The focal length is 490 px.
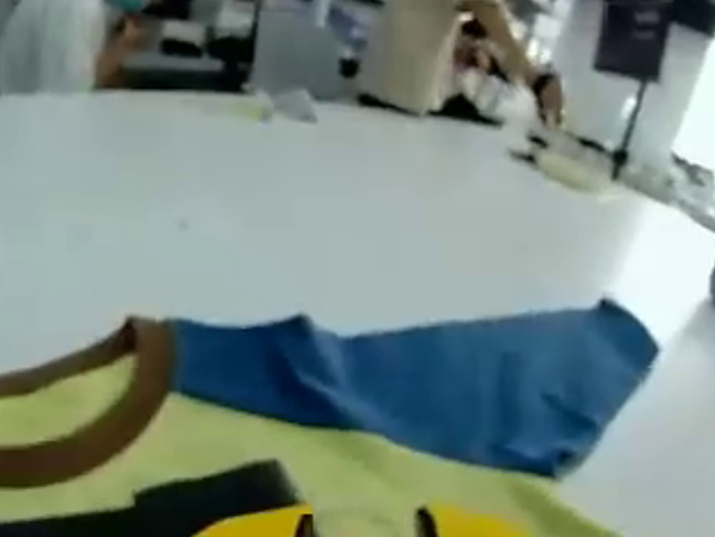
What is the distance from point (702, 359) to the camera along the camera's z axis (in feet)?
1.405

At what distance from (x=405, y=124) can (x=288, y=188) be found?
32.06 inches

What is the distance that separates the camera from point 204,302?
297 millimetres

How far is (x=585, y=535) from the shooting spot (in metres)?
0.189

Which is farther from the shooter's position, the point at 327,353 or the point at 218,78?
the point at 218,78

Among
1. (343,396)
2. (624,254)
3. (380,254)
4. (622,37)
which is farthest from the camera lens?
(622,37)

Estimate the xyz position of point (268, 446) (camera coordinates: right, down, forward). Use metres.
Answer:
(-0.039, 0.078, 0.200)

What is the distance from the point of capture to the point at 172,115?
29.07 inches

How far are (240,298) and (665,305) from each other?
0.544 metres

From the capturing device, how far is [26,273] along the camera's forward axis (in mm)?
267

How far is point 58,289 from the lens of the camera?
0.265 meters

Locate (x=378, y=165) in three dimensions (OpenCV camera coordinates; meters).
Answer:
(0.031, -0.158, 0.736)

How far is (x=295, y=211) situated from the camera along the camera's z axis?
47.5cm

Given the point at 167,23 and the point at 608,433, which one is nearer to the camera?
the point at 608,433

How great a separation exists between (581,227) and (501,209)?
0.188 m

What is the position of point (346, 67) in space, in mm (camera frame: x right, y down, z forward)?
(-68, -1174, 2667)

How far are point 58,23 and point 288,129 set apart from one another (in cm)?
58.3

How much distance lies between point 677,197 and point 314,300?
11.511ft

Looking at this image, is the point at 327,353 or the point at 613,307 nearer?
the point at 327,353

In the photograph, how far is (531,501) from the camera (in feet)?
0.664

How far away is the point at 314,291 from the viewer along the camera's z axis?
34.6 centimetres

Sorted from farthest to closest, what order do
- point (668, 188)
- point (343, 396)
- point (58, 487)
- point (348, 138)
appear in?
1. point (668, 188)
2. point (348, 138)
3. point (343, 396)
4. point (58, 487)

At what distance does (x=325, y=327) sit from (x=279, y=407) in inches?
3.62
